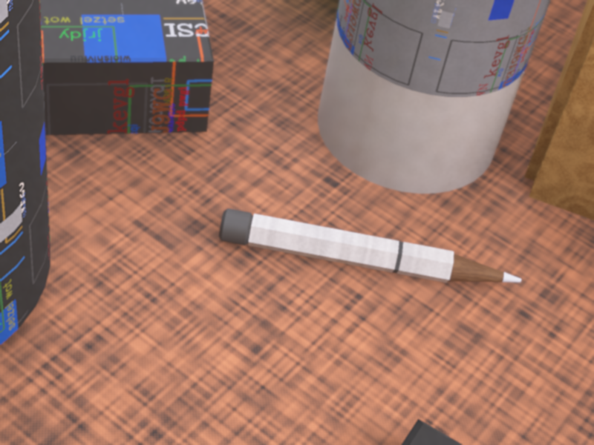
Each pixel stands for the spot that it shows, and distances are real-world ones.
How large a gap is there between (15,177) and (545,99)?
0.682ft

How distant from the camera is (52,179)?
1.082 ft

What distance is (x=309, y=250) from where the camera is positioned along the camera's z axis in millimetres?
316

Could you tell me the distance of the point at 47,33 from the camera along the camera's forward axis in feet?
1.076

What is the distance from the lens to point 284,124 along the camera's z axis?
1.182 feet

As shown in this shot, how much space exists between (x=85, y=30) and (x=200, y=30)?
35 mm

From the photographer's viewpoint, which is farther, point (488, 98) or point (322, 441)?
point (488, 98)

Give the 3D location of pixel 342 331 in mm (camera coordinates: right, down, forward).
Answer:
(13, 30, 305)

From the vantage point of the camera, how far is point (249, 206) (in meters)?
0.333

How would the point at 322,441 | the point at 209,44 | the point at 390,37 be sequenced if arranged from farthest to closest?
the point at 209,44
the point at 390,37
the point at 322,441

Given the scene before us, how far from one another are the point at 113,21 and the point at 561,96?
13.8 cm

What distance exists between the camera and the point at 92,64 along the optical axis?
1.062ft

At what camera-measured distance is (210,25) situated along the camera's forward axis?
391mm

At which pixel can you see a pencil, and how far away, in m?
(353, 248), 0.316 m

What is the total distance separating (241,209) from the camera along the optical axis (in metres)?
0.332

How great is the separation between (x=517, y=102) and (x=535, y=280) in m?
0.082

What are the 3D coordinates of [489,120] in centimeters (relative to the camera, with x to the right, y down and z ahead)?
(5.8, -3.1, 33.3)

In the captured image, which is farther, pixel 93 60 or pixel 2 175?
pixel 93 60
